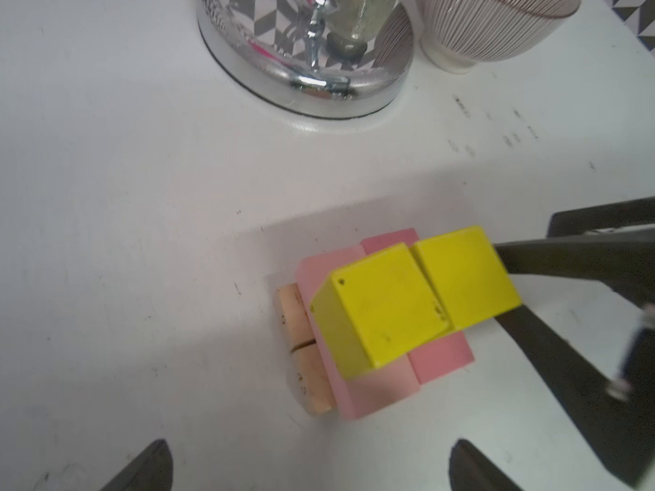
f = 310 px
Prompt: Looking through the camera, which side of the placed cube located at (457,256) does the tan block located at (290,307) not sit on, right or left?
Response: right

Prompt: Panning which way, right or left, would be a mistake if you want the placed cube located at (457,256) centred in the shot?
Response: left

